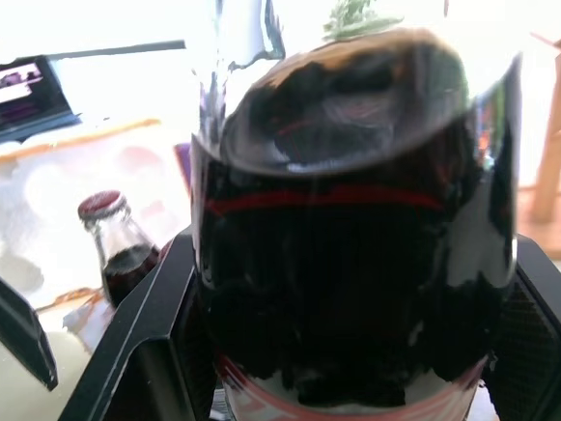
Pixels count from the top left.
(1) Find the depth of point (29, 163). Measure in mm. Roughly is fine. Use a full sentence.
Solution: Point (29, 163) lies at roughly 350 millimeters from the camera.
(2) Say the depth of point (124, 147). Measure in mm. Roughly is fine. Use a full sentence.
Solution: Point (124, 147) lies at roughly 370 millimeters from the camera.
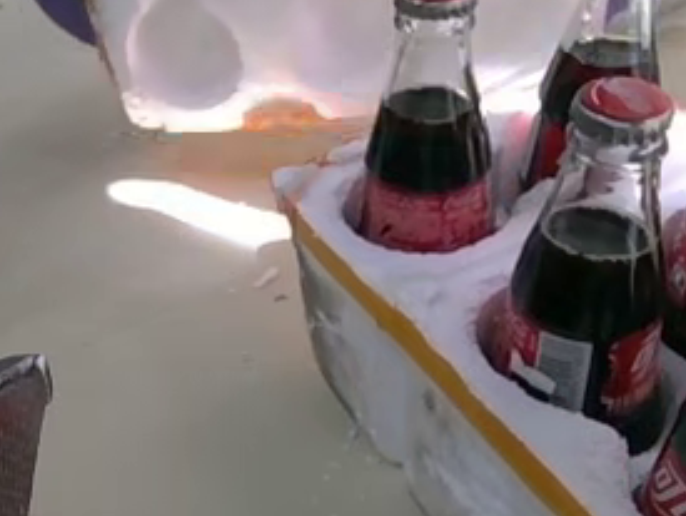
(3) Find the depth of point (577, 372). Measure in mm. Roughly is fine. Use a full sentence.
Solution: Point (577, 372) lies at roughly 304 millimeters from the camera.
(4) Say the depth of point (310, 380). Measure in mm. Roughly is fine. Use a full sentence.
Solution: Point (310, 380) lies at roughly 452 millimeters from the camera.
